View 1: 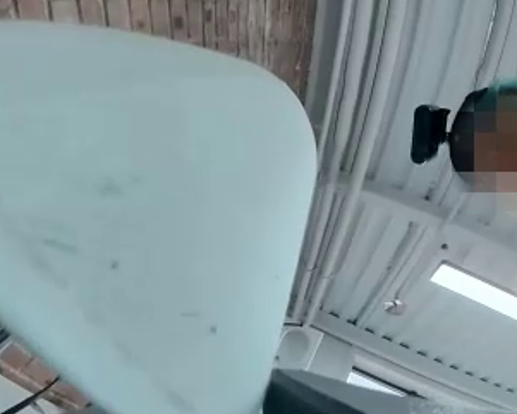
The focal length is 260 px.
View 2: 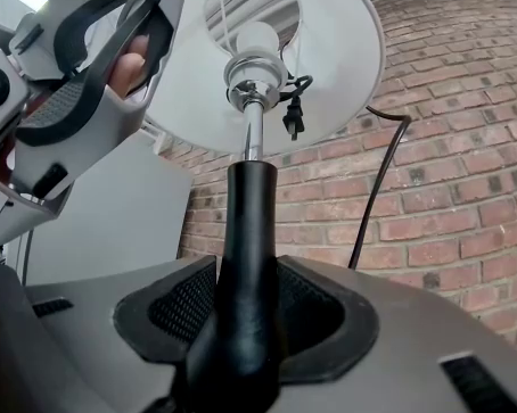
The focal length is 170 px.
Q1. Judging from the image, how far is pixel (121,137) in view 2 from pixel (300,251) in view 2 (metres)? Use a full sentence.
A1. The distance separating pixel (121,137) in view 2 and pixel (300,251) in view 2 is roughly 0.47 m.

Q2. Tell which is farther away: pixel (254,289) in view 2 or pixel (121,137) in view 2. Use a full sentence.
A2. Of pixel (254,289) in view 2 and pixel (121,137) in view 2, the one with the larger depth is pixel (254,289) in view 2.

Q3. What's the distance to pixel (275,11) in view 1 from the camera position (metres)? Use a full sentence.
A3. The camera sees pixel (275,11) in view 1 at a depth of 0.96 m.

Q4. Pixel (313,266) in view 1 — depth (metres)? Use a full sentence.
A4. The camera is separated from pixel (313,266) in view 1 by 2.23 m.

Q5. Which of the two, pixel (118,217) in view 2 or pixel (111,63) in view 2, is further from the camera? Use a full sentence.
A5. Looking at pixel (118,217) in view 2 and pixel (111,63) in view 2, the one further back is pixel (118,217) in view 2.

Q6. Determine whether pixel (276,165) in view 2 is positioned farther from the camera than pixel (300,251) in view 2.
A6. Yes

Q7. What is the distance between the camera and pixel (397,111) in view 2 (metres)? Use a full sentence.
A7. From the lens, pixel (397,111) in view 2 is about 0.37 m away.

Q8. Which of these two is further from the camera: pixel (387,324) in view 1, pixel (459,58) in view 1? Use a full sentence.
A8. Of pixel (387,324) in view 1 and pixel (459,58) in view 1, the one sitting further away is pixel (387,324) in view 1.

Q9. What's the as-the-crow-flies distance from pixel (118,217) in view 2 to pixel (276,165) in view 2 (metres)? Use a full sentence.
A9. Pixel (118,217) in view 2 and pixel (276,165) in view 2 are 0.56 m apart.

